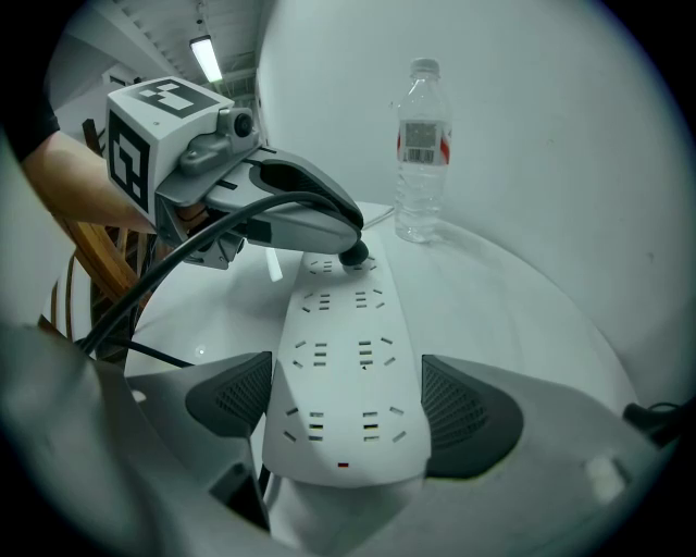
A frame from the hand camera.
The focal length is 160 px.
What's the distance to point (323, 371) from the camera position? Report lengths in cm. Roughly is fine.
9
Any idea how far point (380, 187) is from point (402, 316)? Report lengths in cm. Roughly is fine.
42
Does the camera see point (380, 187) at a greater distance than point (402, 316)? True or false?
True
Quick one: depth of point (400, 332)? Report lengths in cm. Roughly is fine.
11
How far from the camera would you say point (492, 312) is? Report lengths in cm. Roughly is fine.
13
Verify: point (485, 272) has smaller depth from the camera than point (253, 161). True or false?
False
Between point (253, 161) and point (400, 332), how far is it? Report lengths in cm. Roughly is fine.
18
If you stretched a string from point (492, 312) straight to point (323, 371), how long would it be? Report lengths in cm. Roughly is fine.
17
